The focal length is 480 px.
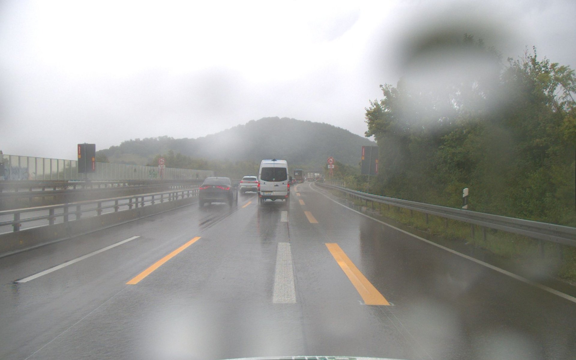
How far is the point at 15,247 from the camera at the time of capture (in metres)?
9.82

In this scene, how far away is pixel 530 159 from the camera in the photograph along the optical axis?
17.2 meters

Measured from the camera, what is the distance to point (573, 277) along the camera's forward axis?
8117 millimetres

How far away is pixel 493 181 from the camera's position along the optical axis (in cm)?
1967

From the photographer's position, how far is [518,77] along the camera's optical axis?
774 inches

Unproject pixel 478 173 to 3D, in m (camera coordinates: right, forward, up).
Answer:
(8.79, 22.89, 0.18)

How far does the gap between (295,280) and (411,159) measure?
85.9 ft

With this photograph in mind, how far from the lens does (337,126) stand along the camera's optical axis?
53.8m

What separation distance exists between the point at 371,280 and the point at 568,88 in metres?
11.8

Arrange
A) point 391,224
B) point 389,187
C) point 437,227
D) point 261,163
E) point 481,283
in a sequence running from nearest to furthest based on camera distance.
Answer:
point 481,283 < point 437,227 < point 391,224 < point 261,163 < point 389,187

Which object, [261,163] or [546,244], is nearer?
[546,244]

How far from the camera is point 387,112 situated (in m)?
34.4

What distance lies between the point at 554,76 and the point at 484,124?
15.7 feet

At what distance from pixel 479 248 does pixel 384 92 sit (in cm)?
2412

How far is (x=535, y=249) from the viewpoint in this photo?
35.3 ft

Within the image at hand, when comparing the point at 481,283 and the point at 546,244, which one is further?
the point at 546,244

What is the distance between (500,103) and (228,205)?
1353 cm

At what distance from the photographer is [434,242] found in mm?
12501

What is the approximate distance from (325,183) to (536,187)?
3846 cm

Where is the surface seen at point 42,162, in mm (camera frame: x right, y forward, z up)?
(-35103, 67830, 1918)

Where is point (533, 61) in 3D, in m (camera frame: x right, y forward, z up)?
(9.62, 19.32, 4.38)

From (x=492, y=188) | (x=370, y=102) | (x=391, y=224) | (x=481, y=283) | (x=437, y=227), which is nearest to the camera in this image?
(x=481, y=283)
